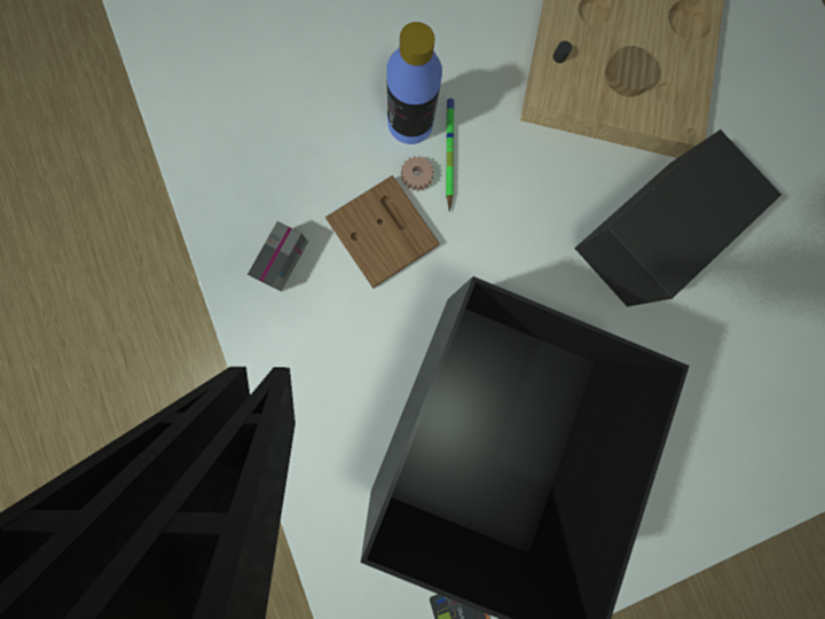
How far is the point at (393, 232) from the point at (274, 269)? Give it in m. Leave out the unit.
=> 0.130
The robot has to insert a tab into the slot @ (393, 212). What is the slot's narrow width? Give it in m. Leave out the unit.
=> 0.011
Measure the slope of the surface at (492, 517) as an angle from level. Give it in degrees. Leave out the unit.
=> 0
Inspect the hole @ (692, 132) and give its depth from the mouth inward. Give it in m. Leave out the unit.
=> 0.004
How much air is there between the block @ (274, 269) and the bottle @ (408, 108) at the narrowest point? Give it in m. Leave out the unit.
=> 0.154
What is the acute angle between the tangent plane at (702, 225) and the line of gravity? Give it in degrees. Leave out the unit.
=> 90
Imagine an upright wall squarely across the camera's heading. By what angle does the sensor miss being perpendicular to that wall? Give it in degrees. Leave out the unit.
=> 7
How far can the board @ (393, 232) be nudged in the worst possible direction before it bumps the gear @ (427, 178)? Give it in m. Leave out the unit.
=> 0.007
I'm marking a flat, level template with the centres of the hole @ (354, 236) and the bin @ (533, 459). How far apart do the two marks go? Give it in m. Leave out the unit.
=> 0.246
